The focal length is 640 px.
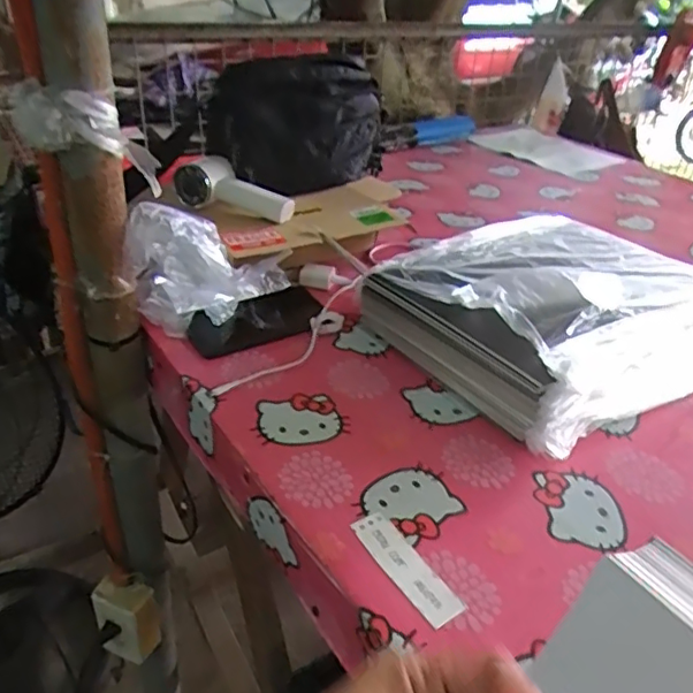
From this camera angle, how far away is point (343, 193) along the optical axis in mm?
963

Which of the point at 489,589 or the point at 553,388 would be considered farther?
the point at 553,388

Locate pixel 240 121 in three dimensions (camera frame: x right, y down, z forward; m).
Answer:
(-0.141, -0.298, 0.850)

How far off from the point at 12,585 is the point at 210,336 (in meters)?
1.00

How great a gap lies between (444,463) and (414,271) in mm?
244

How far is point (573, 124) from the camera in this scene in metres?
1.75

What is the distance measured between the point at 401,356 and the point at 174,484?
2.757 feet

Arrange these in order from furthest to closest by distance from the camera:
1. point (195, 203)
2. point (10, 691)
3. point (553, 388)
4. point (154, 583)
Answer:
point (10, 691), point (154, 583), point (195, 203), point (553, 388)

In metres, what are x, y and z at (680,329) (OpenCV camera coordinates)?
(0.348, -0.017, 0.667)

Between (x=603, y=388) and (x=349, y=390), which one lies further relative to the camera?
(x=349, y=390)

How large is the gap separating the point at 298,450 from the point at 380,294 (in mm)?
225

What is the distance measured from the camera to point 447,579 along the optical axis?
1.570 feet

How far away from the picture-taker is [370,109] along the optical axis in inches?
37.49

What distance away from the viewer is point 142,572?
91.6 centimetres

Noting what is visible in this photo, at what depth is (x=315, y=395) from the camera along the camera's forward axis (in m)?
0.66

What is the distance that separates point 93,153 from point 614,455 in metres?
0.57

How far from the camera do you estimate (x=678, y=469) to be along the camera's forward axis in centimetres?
59.6

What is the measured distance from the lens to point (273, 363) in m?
0.70

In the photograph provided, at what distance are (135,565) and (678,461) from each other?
0.72 meters

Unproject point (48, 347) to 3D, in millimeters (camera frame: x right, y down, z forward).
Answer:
(-527, 1, 1136)

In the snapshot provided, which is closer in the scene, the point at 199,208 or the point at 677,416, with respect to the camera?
the point at 677,416

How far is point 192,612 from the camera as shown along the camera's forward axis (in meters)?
1.22

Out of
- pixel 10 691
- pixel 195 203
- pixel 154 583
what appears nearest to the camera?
pixel 195 203
